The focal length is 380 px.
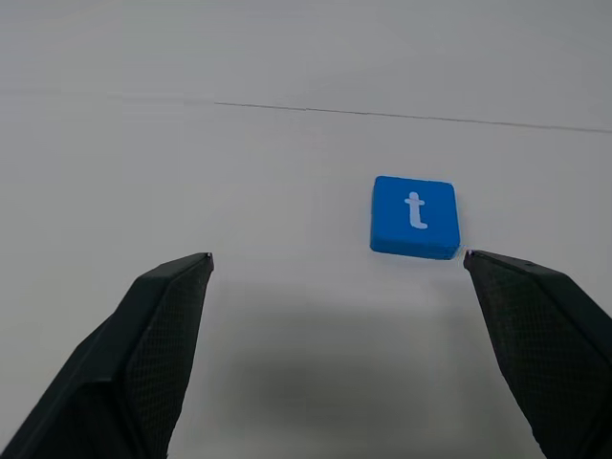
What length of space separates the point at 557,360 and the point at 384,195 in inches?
3.26

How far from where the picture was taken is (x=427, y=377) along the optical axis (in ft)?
0.324

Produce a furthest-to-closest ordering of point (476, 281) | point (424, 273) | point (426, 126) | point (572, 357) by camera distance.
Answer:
point (426, 126), point (424, 273), point (476, 281), point (572, 357)

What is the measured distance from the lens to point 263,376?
96 millimetres

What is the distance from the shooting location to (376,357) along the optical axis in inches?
4.18

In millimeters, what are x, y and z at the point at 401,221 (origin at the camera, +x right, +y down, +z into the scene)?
(35, -3, 132)

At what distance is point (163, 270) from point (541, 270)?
0.080 meters

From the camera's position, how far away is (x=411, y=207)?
0.448 ft

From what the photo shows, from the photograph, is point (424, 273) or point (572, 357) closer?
point (572, 357)

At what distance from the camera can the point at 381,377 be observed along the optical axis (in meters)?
0.100

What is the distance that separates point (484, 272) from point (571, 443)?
4.0 cm

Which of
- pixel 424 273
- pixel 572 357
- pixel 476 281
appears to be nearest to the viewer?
pixel 572 357

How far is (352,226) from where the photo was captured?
0.147m

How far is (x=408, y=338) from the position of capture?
0.113 metres

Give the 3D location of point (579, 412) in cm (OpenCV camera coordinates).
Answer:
(4.5, 3.0, 6.1)

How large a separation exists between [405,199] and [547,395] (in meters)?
0.082

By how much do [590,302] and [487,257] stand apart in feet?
0.089

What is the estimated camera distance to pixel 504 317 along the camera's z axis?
0.273ft

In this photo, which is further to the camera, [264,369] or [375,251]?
[375,251]

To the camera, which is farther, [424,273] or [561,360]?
[424,273]

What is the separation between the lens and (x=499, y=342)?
85 mm

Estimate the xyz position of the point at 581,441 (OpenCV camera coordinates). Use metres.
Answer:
(0.045, 0.034, 0.061)
